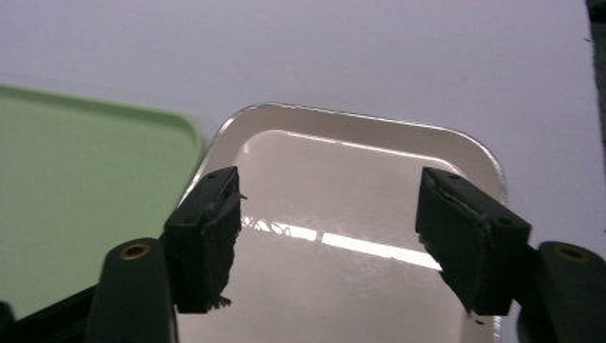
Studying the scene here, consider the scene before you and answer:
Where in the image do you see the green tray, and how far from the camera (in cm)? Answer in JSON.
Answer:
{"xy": [86, 177], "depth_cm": 21.0}

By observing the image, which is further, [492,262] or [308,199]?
[308,199]

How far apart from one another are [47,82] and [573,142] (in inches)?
15.46

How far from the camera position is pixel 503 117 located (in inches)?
7.14

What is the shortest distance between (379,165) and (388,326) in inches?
3.31

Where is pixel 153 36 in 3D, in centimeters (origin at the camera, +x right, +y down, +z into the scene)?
(-13.4, -12.1, 27.8)

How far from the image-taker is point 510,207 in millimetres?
157

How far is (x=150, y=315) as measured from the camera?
0.050 meters

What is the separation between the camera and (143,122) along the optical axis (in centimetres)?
22.1

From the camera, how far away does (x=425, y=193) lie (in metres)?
0.092

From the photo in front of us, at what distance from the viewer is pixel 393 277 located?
0.493 ft

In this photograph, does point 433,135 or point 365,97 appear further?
point 365,97

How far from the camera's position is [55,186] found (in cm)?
21.1

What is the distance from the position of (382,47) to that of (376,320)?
0.586 ft

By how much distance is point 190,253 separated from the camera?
0.222 ft

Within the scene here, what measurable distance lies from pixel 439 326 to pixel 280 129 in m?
0.136

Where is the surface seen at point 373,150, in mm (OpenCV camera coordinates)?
(42, -12, 185)

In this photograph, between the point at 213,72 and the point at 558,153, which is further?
the point at 213,72
